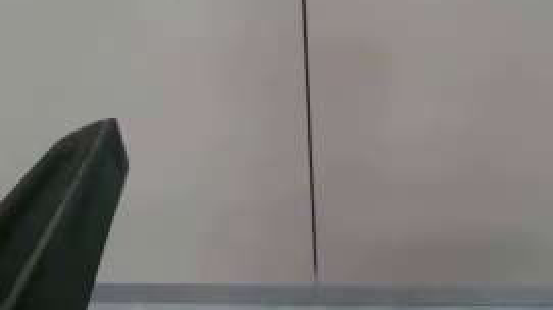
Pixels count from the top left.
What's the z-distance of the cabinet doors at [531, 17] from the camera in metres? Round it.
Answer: 0.51
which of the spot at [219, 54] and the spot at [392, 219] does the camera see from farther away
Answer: spot at [392, 219]
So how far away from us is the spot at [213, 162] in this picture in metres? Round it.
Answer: 0.65
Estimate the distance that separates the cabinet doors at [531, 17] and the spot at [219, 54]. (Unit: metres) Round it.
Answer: 0.26
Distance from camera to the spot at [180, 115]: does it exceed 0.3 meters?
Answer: Yes.
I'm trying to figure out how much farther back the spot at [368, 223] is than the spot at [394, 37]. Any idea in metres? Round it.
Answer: 0.16
